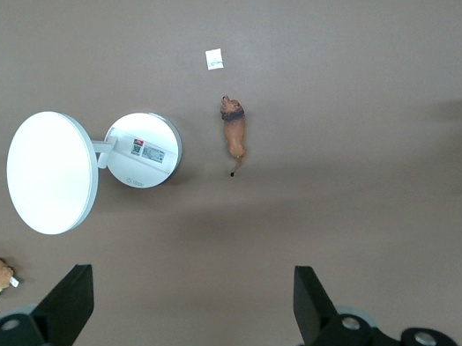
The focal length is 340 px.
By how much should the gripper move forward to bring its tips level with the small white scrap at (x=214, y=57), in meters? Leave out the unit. 0.388
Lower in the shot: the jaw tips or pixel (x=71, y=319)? pixel (x=71, y=319)
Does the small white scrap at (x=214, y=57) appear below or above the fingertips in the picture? above
